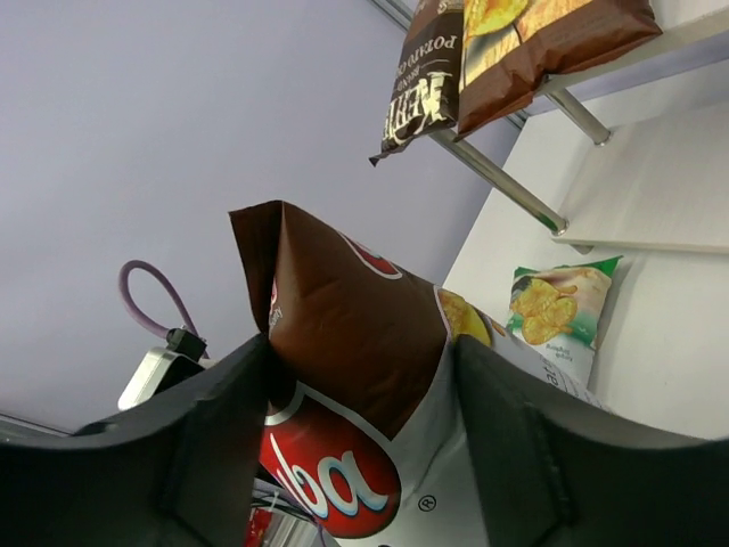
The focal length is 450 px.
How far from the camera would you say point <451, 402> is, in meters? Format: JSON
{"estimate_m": 0.13}
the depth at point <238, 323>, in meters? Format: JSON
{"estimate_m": 0.89}
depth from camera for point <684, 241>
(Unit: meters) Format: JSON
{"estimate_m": 0.50}
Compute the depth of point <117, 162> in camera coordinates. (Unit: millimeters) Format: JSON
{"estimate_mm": 765}
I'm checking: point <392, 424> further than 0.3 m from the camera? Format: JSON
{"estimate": false}
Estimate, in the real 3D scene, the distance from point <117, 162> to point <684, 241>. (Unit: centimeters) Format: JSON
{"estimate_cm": 85}
